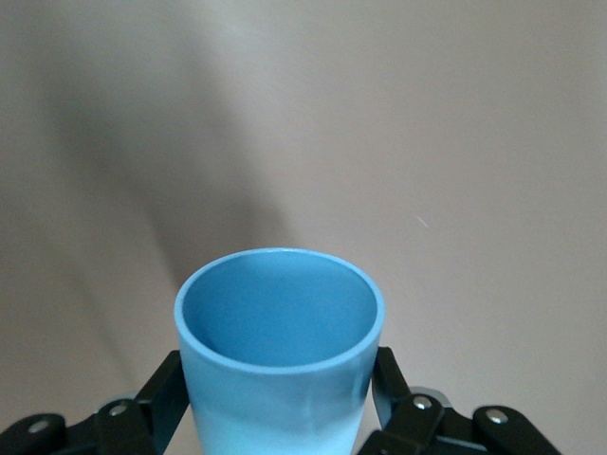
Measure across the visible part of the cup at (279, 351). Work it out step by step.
Real span ≈ 6.6 cm
Opposite edges: (180, 351), (376, 351)
Span in the image = 376 - 180 = 196 px
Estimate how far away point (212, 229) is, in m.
0.275
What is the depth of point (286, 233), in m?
0.279
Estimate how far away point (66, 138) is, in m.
0.265
